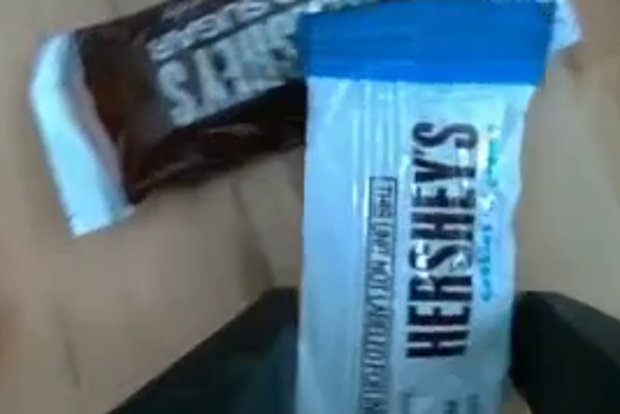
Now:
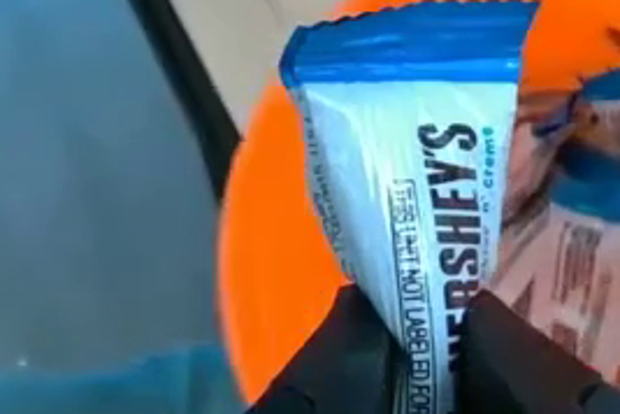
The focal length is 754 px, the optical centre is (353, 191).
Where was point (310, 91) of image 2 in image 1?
moved
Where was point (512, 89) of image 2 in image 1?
moved
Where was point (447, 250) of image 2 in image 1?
moved
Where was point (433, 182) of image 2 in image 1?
moved
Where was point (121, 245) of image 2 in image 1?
out of view
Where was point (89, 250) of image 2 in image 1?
out of view
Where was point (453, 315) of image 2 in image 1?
on the gripper
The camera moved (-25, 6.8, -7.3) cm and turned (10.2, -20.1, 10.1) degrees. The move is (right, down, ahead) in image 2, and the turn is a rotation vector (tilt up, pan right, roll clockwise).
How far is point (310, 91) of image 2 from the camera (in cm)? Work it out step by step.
Same point in image 1: it moved, so can't triangulate
Depth by eye ≈ 9.0 cm
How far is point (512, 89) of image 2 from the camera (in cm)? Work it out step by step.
Same point in image 1: it moved, so can't triangulate
Depth by eye ≈ 9.0 cm
